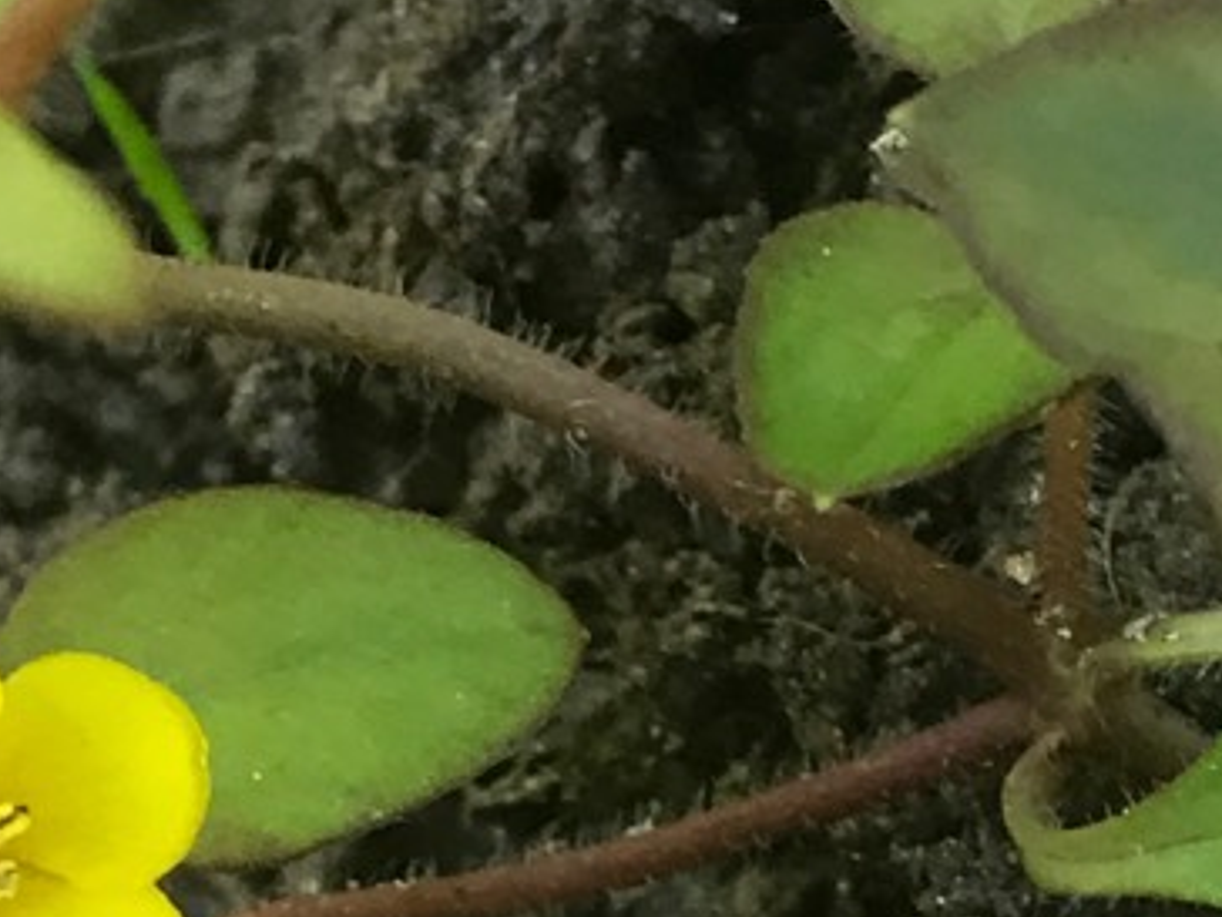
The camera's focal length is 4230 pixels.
d(the surface at (250, 136), the plant stem @ (632, 441)) ... 4 centimetres
measured depth of the plant stem @ (632, 441) ... 13 centimetres
the surface at (250, 136) z distance from camera ... 16 centimetres
